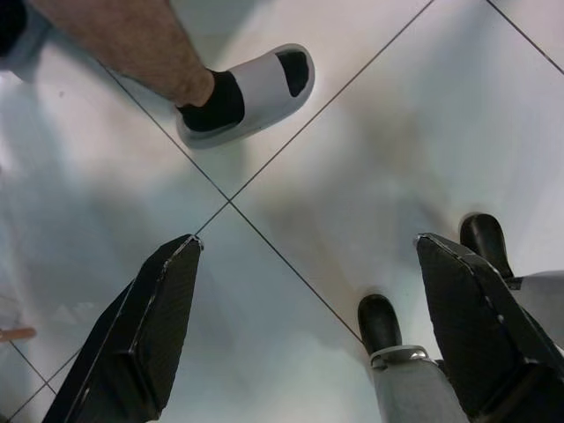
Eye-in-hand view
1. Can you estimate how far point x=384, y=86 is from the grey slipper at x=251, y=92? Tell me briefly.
The direct distance between the grey slipper at x=251, y=92 and point x=384, y=86 works out to 24.2cm.
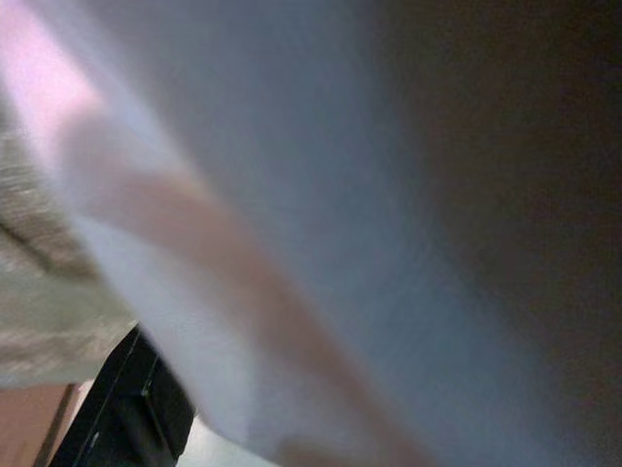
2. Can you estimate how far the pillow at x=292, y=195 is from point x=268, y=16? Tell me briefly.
The direct distance between point x=268, y=16 and the pillow at x=292, y=195 works out to 2.7cm.
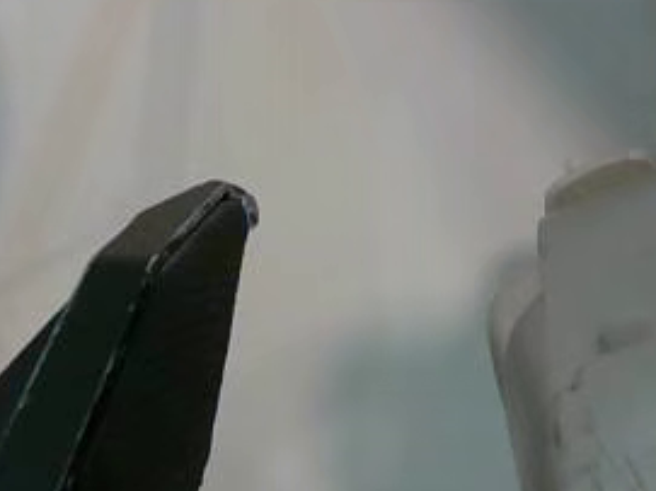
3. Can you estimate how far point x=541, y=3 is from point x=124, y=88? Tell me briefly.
The direct distance between point x=124, y=88 and point x=541, y=3 works out to 23.5cm.
